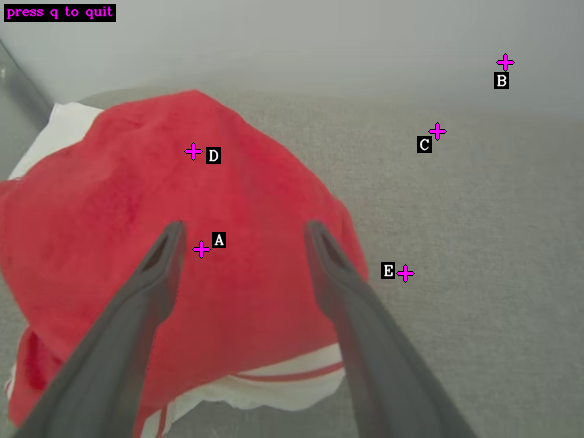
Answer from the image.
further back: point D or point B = point B
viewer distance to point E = 20.6 cm
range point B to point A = 48.1 cm
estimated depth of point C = 30.1 cm
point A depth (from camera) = 13.8 cm
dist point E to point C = 16.8 cm
